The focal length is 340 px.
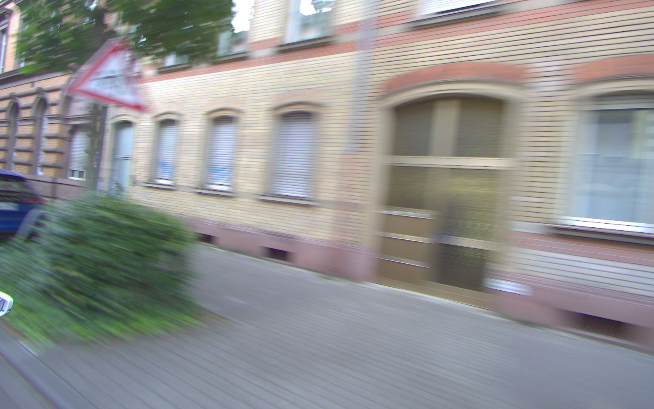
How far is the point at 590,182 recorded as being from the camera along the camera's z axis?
522 centimetres

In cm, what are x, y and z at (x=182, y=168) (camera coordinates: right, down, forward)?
(-413, -122, 950)

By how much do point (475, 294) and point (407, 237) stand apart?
1.47 m

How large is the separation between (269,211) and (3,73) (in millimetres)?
17998

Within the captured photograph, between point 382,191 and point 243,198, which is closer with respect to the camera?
point 382,191

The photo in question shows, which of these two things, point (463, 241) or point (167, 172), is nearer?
point (463, 241)

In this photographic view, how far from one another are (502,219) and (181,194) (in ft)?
26.4

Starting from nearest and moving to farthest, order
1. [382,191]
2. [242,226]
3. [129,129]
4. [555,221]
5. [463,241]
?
[555,221]
[463,241]
[382,191]
[242,226]
[129,129]

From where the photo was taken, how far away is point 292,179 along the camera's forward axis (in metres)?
7.69

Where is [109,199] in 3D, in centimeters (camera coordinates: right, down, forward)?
(-765, -48, 1173)

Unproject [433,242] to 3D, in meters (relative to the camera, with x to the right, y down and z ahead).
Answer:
(1.86, 0.49, 5.97)

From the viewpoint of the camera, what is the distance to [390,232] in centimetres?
647

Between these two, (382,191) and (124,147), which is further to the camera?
(124,147)

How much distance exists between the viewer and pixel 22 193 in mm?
5766

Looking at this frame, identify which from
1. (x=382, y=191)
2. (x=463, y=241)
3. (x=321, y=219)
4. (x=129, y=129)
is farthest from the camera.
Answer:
(x=129, y=129)

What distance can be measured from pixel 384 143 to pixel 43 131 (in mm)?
16535

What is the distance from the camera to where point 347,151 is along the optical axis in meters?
6.83

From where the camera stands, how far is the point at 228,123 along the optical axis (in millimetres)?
8898

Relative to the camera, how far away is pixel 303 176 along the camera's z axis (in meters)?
7.54

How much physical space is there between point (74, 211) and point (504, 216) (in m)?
14.5

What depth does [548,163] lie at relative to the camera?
5010 millimetres

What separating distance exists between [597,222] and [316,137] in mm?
5075

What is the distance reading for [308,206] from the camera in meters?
7.18
